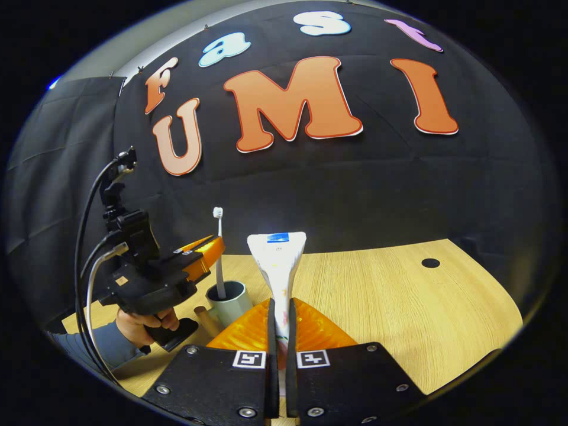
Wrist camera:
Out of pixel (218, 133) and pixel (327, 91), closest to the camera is pixel (327, 91).
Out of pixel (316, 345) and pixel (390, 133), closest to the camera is pixel (316, 345).
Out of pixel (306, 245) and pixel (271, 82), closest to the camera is pixel (271, 82).
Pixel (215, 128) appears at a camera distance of 519 mm.
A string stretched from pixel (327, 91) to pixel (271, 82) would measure 160 mm.
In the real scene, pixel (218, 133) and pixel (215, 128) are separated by 26 mm, point to point.
